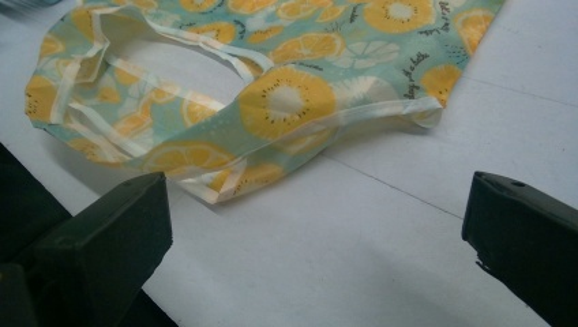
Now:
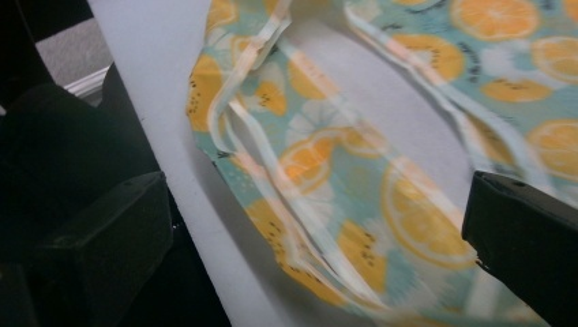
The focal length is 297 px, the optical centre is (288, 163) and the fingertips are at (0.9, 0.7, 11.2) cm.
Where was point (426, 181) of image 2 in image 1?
[205, 98]
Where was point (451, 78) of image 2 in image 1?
[229, 41]
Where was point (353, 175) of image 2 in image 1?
[164, 115]
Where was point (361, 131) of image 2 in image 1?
[160, 86]
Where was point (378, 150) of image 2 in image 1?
[174, 94]
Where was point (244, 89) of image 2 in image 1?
[84, 95]
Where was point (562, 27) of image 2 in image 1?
out of view
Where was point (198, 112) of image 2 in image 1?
[38, 112]
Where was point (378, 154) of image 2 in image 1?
[175, 96]
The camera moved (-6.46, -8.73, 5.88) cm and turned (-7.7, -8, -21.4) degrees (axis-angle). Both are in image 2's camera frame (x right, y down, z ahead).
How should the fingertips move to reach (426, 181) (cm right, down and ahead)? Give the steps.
In image 1: (205, 98)
Lens distortion: small
Corrected for the turn = (205, 98) rotated by (7.7, 8, 21.4) degrees = (282, 38)
Parallax in x = 282 − 426 = -144 px
Pixels from centre = 282 − 288 = -6 px
Depth = (focal length × move right − pixels from centre × move ahead) / parallax = (297 × (-6.46) − (-6) × 5.88) / (-144) = (-1918.62 − (-35.28)) / (-144) = -1883.34 / (-144) = 13.1 cm
Right of the camera = (x − centre x) × depth / focal length = (426 − 288) × 13.1 / 297 = 6.1 cm
Down from the camera = (y − centre y) × depth / focal length = (181 − 163) × 13.1 / 297 = 0.8 cm
Offset = (right, down, depth) − fingertips = (6.1, 0.8, 13.1) − (0.9, 0.7, 11.2) = (5.2, 0.1, 1.9) cm
Between the fingers? no
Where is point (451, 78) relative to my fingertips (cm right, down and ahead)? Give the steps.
In image 1: (229, 41)
Lens distortion: small
Corrected for the turn = (229, 41) rotated by (7.7, 8, 21.4) degrees = (327, -13)
Parallax in x = 327 − 451 = -124 px
Pixels from centre = 327 − 288 = 39 px
Depth = (focal length × move right − pixels from centre × move ahead) / parallax = (297 × (-6.46) − 39 × 5.88) / (-124) = (-1918.62 − 229.32) / (-124) = -2147.94 / (-124) = 17.3 cm
Right of the camera = (x − centre x) × depth / focal length = (451 − 288) × 17.3 / 297 = 9.5 cm
Down from the camera = (y − centre y) × depth / focal length = (78 − 163) × 17.3 / 297 = -5.0 cm
Offset = (right, down, depth) − fingertips = (9.5, -5.0, 17.3) − (0.9, 0.7, 11.2) = (8.6, -5.7, 6.1) cm
Between the fingers? no
